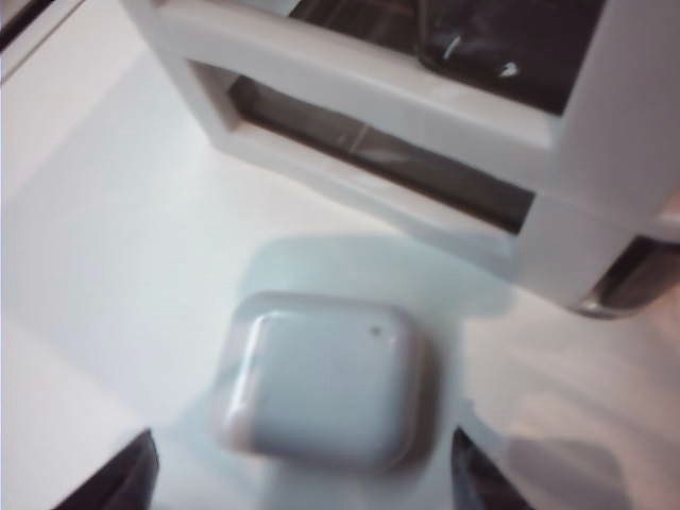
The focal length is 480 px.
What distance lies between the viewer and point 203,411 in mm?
147

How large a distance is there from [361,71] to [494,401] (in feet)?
0.309

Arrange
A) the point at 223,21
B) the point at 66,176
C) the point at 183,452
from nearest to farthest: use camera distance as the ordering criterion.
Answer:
1. the point at 223,21
2. the point at 183,452
3. the point at 66,176

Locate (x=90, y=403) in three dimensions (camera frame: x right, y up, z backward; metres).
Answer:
(-0.082, -0.047, -0.154)

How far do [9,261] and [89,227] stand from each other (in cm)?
3.3

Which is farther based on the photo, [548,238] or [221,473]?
[221,473]

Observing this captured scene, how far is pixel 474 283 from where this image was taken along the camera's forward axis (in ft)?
0.492

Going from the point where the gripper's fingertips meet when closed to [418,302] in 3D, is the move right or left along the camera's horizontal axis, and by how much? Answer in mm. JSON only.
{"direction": "right", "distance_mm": 31}

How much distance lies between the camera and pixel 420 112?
4.13 inches

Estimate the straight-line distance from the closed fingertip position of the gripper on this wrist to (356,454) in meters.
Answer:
0.026

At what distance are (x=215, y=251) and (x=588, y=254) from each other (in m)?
0.117

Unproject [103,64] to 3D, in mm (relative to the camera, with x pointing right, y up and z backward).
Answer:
(-110, 86, -217)

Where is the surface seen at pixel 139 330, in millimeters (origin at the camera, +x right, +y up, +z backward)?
(-70, -25, -161)

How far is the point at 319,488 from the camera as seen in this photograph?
5.23 inches

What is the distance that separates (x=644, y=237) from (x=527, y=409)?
5.8cm

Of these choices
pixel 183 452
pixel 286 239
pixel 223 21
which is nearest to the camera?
pixel 223 21

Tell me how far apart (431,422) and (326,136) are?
0.313 feet

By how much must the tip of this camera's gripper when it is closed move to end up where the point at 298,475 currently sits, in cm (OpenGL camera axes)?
(-0.5, -2.3, -4.0)

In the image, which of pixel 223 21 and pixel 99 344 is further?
pixel 99 344

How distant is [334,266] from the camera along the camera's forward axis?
0.160 metres

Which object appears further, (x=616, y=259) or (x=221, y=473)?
(x=221, y=473)

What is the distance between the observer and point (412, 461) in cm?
13.2

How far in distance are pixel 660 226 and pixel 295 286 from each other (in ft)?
0.337

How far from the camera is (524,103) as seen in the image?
0.317 feet

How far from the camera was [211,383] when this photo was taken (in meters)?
0.150

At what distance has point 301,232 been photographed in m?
0.167

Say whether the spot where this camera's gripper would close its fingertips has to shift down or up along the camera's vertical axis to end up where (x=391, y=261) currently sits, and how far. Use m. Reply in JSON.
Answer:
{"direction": "up", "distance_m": 0.036}
